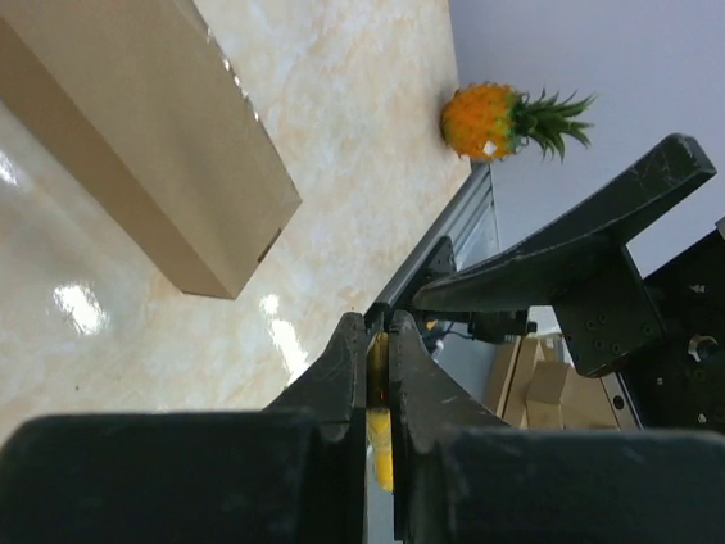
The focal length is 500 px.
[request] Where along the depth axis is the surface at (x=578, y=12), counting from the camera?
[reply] 65.2 cm
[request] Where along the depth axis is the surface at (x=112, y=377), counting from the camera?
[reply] 30.3 cm
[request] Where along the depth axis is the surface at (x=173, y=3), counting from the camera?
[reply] 25.3 cm
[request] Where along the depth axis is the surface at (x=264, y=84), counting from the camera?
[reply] 38.8 cm
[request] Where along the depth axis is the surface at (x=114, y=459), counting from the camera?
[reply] 3.3 cm
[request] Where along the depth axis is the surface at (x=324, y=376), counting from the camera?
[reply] 9.7 cm
